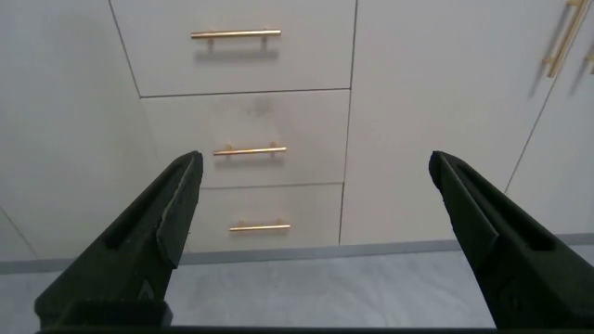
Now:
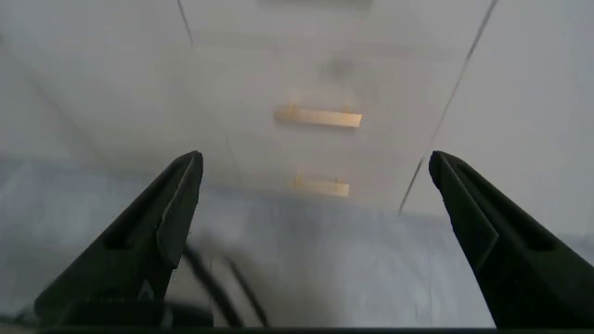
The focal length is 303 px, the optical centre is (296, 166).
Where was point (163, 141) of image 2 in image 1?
[103, 207]
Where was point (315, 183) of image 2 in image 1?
[257, 228]
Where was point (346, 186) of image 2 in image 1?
[287, 226]
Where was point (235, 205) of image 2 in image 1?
[179, 271]
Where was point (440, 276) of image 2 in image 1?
[386, 296]
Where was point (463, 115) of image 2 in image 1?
[361, 137]
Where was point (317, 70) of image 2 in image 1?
[245, 112]
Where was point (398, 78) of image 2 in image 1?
[307, 112]
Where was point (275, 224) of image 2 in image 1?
[222, 282]
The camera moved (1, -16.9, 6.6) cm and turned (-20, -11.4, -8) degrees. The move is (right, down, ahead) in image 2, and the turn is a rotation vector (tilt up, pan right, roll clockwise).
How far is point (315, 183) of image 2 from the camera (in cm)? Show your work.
In image 1: (257, 228)
Lens distortion: small
Corrected for the turn = (257, 228) rotated by (20, 11.4, 8) degrees = (317, 119)
Disparity in y = 119 − 183 = -64 px
Pixels from centre = 119 − 166 = -47 px
Depth = (focal length × move down − pixels from centre × move ahead) / disparity = (303 × (-16.9) − (-47) × 6.6) / (-64) = (-5120.7 − (-310.2)) / (-64) = -4810.5 / (-64) = 75.2 cm
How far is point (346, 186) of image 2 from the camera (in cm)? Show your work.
In image 1: (287, 226)
Lens distortion: small
Corrected for the turn = (287, 226) rotated by (20, 11.4, 8) degrees = (347, 122)
Disparity in y = 122 − 186 = -64 px
Pixels from centre = 122 − 166 = -44 px
Depth = (focal length × move down − pixels from centre × move ahead) / disparity = (303 × (-16.9) − (-44) × 6.6) / (-64) = (-5120.7 − (-290.4)) / (-64) = -4830.3 / (-64) = 75.5 cm
